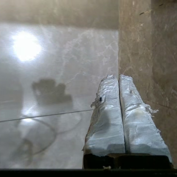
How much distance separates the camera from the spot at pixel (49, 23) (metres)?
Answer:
0.589 metres.
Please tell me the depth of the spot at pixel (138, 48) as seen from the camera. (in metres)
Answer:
0.551 metres.
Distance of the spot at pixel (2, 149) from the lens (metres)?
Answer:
0.598 metres.
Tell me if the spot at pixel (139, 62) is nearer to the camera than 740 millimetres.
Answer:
Yep.
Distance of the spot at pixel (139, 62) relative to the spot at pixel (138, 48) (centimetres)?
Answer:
5.0 centimetres.
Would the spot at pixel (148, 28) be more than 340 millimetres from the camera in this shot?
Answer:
Yep.
